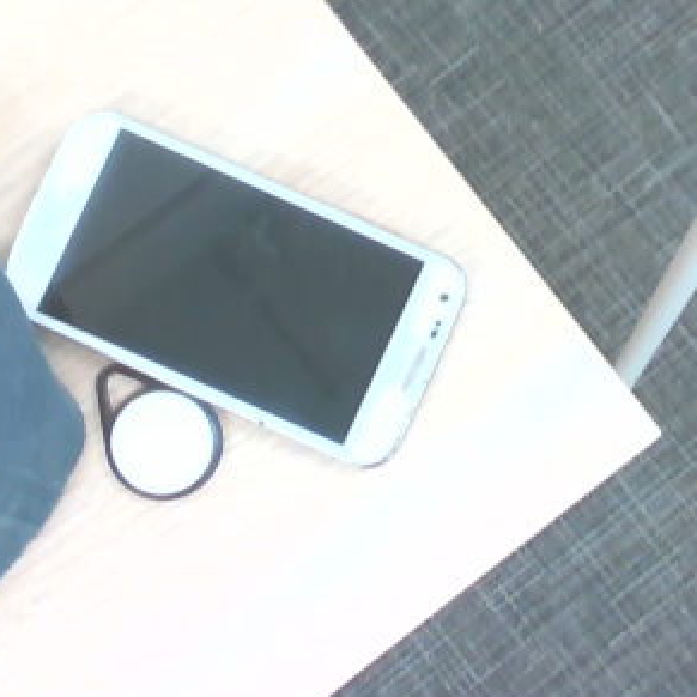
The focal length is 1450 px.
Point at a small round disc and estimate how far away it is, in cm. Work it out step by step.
Location: (161, 446)
Edge pixels: (102, 418), (213, 468)
Span in the image = sqrt((213 - 102)^2 + (468 - 418)^2) = 122 px
True span: about 4.2 cm
Distance from the camera = focal length * true span / span in the image = 1450 * 4.2 / 122 = 49.9 cm
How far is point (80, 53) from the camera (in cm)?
49.5
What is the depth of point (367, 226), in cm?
48.4
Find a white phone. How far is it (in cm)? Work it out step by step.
Location: (240, 288)
Edge pixels: (34, 201), (433, 376)
Span in the image = sqrt((433 - 34)^2 + (376 - 201)^2) = 436 px
True span: about 14.6 cm
Distance from the camera = focal length * true span / span in the image = 1450 * 14.6 / 436 = 48.6 cm
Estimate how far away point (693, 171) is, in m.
1.358
